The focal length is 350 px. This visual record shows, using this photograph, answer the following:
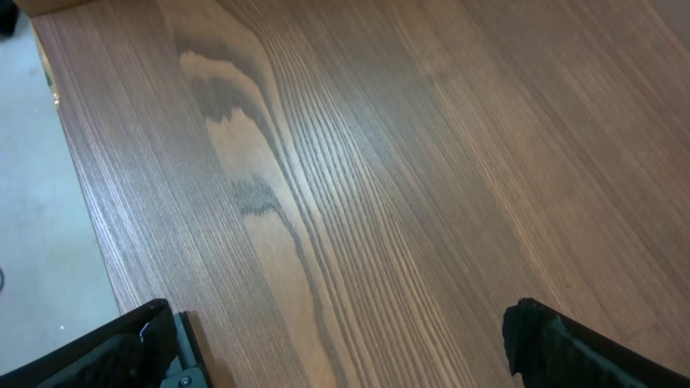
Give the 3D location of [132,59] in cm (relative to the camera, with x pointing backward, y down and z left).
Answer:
(-42.3, -16.5, 26.2)

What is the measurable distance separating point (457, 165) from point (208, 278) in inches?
12.11

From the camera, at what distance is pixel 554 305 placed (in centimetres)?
38.3

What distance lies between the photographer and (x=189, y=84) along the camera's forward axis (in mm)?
420

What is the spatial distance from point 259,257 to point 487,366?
26.4 centimetres

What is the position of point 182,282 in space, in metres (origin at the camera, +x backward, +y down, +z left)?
(-0.359, 0.091, 0.169)

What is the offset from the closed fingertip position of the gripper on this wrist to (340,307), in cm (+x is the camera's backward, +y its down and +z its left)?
(-26.9, 8.4, 0.6)

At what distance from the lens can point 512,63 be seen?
0.469m

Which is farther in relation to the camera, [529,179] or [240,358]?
[529,179]

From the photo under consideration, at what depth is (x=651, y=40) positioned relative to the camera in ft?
1.645

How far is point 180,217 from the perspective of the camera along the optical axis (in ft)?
1.235

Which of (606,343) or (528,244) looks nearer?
(606,343)

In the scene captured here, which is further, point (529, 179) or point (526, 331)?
point (529, 179)

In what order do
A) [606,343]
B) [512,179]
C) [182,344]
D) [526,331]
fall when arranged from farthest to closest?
[512,179], [182,344], [526,331], [606,343]

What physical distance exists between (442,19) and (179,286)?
46.8cm

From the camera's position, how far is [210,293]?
358 millimetres

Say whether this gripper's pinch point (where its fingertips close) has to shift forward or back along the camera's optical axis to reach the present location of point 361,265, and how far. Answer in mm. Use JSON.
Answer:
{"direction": "forward", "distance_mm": 283}

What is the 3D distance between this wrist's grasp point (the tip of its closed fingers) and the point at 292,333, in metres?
0.285

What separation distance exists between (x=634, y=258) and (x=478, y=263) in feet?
0.630

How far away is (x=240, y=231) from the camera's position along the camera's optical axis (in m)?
0.378

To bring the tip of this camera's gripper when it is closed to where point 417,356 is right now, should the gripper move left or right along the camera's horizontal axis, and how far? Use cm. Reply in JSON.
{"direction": "right", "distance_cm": 7.4}

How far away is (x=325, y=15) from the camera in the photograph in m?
0.464

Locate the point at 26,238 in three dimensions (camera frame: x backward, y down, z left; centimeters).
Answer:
(-35.8, 4.5, 33.1)

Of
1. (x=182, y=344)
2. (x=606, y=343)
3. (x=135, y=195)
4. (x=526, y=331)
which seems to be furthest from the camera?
(x=135, y=195)

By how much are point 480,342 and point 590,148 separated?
284 millimetres

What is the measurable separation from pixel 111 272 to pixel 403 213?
12.36 inches

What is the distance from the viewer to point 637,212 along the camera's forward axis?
1.387ft
